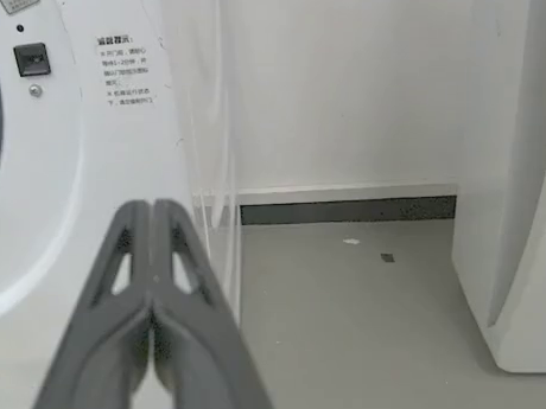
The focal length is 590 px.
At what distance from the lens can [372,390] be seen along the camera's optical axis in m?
0.75

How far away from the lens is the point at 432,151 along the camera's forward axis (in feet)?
3.17

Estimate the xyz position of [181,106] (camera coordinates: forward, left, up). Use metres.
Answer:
(0.391, 0.062, 0.067)

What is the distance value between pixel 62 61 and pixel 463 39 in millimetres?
651

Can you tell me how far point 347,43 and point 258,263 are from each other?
364 mm

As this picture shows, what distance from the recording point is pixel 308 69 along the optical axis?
0.90 metres

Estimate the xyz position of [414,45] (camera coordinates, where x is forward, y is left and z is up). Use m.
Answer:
(0.879, -0.194, 0.226)

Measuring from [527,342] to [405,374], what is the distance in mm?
138

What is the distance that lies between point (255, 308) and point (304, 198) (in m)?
0.23

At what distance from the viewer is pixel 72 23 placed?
34.2cm

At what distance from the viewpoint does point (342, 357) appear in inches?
31.10

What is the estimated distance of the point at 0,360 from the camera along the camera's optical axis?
49.7cm

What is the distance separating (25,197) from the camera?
1.414ft

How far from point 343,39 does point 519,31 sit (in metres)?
0.33

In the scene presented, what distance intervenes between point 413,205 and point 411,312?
220mm

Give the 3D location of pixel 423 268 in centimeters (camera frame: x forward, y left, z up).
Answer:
(93.3, -21.4, -9.3)

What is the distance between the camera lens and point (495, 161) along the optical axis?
67.3 cm

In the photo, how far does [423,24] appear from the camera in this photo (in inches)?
33.92
